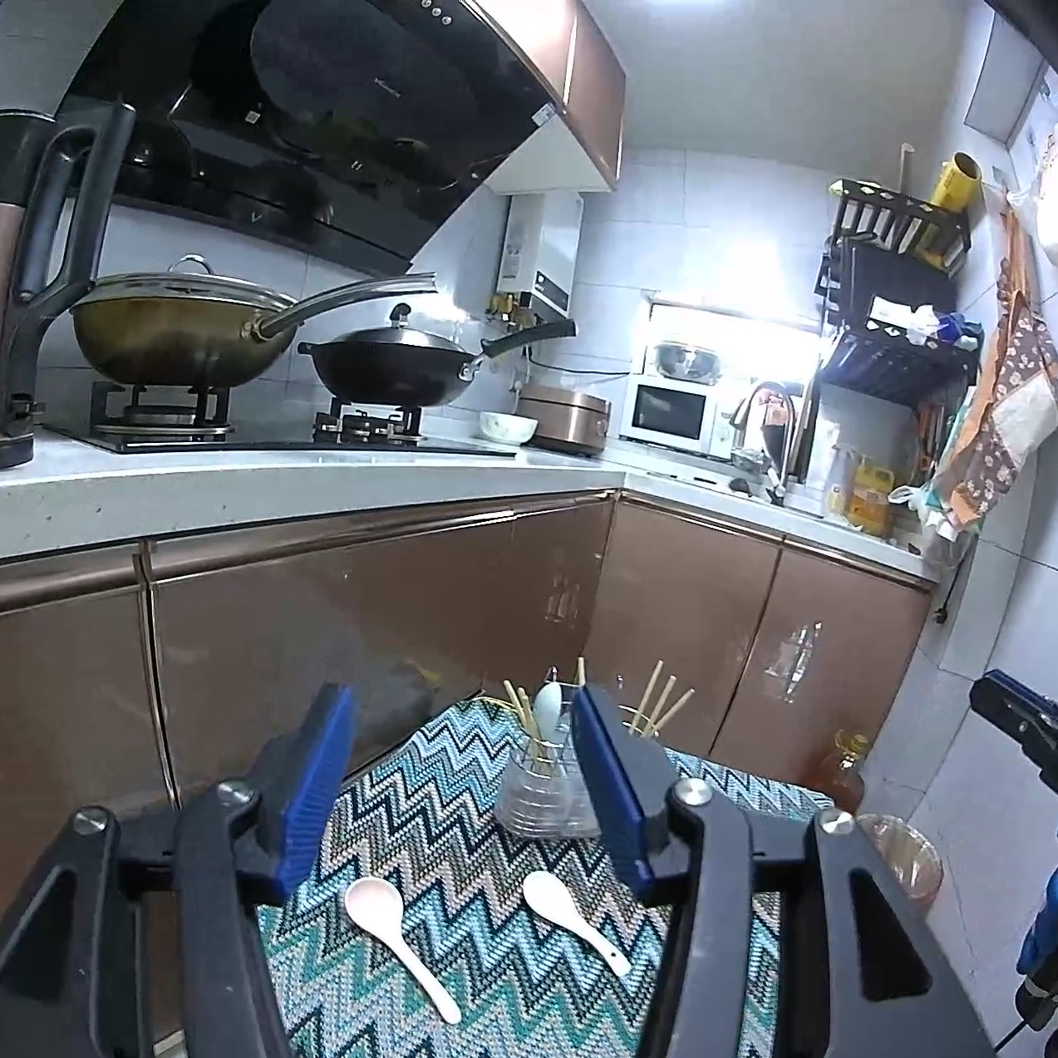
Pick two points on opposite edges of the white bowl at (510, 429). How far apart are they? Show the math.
True size ≈ 17.0 cm
Edges: (480, 424), (534, 433)
Apparent size = √((534 − 480)² + (433 − 424)²) = 55 px
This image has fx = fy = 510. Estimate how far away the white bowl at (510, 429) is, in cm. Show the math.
Depth = focal length × true size ÷ apparent size = 510 × 17.0 ÷ 55 = 157.6 cm
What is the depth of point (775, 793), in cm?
56.8
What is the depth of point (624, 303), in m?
1.700
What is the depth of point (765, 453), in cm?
147.0
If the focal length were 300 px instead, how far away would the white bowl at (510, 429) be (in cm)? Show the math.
Depth = focal length × true size ÷ apparent size = 300 × 17.0 ÷ 55 = 92.7 cm
